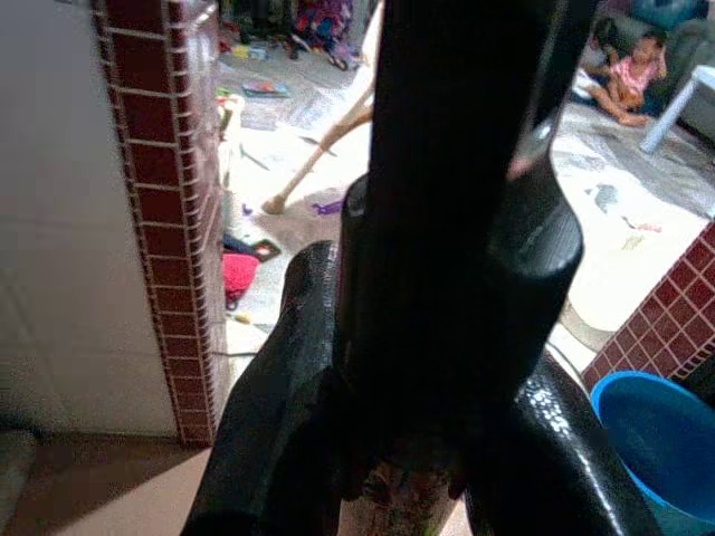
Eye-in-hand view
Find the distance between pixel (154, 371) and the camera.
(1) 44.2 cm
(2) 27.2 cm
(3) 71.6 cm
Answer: (3) 71.6 cm
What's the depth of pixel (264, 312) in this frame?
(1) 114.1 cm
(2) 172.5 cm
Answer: (1) 114.1 cm
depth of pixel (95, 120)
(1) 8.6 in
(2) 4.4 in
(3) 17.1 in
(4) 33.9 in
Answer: (3) 17.1 in
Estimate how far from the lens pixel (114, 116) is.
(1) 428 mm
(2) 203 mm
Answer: (1) 428 mm
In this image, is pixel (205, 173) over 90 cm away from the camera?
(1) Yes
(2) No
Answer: (2) No
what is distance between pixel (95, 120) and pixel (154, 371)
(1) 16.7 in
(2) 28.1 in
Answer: (1) 16.7 in
